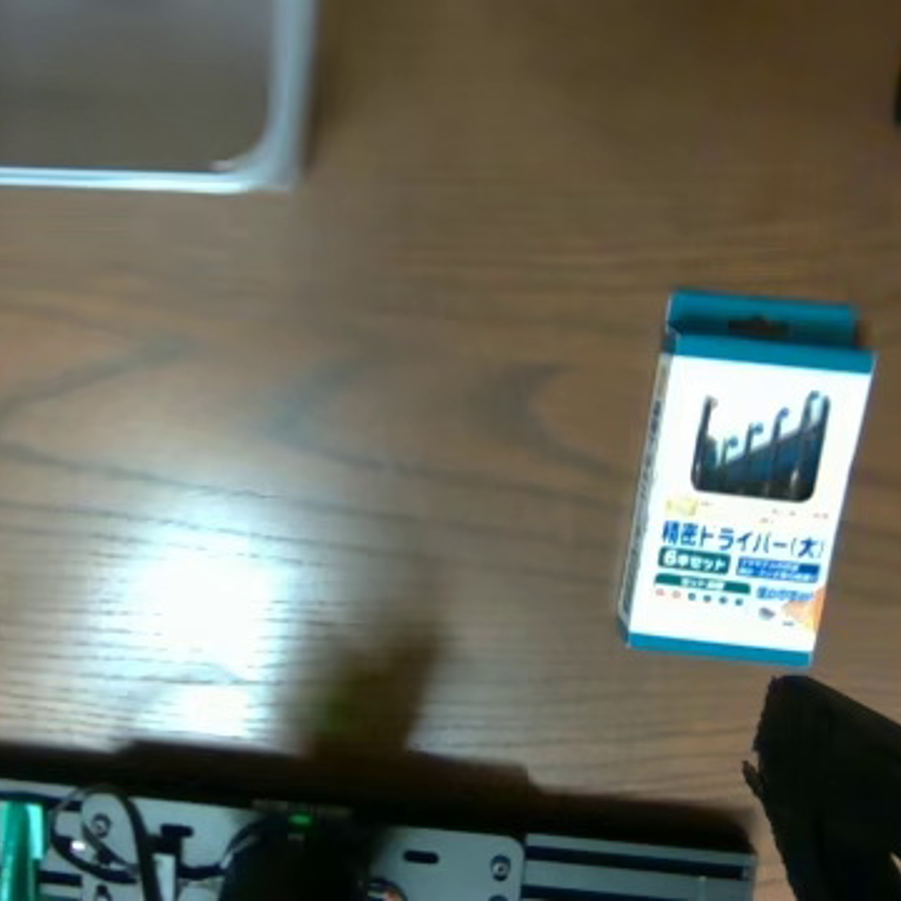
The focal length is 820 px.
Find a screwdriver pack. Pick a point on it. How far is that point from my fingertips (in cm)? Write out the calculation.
Where the fingertips would meet: at (358, 745), depth ≈ 9.5 cm
Screwdriver pack: at (764, 366), depth ≈ 31.4 cm
Ahead = object depth − fingertip depth = 31.4 − 9.5 = 21.9 cm
Right of the fingertips ≈ 15.7 cm
Down from the fingertips ≈ -6.6 cm
Distance = √(ahead² + right² + down²) = √(21.9² + 15.7² + (-6.6)²) = 27.7 cm
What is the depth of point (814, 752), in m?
0.082
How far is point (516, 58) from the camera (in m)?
0.324
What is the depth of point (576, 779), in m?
0.375
